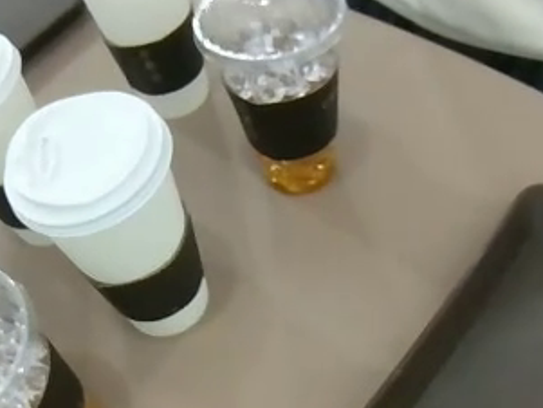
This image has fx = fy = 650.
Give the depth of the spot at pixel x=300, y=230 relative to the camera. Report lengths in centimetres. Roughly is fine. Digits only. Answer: 47
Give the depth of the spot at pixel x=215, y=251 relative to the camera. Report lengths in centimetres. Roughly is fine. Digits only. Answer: 47
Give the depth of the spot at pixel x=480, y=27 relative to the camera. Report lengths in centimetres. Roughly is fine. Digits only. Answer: 60
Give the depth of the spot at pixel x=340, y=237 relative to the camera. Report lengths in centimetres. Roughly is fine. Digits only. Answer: 46
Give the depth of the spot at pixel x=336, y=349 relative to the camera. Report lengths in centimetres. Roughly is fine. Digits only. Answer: 41
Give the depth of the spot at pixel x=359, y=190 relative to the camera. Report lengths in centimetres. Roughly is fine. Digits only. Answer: 48
